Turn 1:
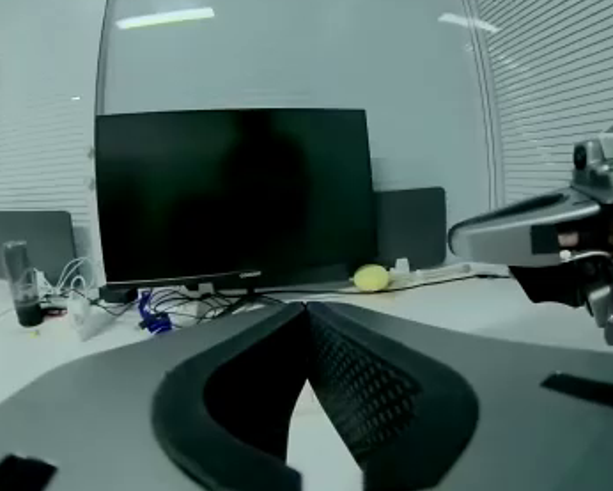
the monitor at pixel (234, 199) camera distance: 55.8 cm
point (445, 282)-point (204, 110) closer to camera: point (204, 110)
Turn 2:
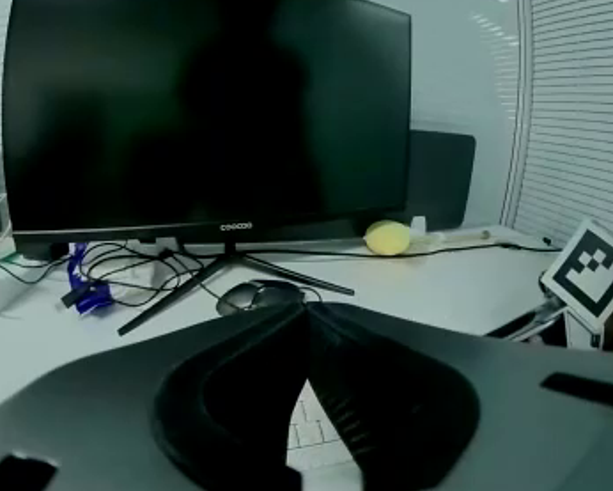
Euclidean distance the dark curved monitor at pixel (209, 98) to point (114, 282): 29.0 cm
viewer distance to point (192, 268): 43.5 cm
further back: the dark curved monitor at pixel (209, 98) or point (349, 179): point (349, 179)
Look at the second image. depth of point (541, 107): 56.3 cm
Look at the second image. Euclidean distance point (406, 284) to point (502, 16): 80.5 cm
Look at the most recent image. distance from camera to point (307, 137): 36.8 cm
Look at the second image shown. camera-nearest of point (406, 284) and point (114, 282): point (114, 282)
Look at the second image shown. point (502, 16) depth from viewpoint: 47.5 cm
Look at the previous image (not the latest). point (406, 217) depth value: 75.3 cm
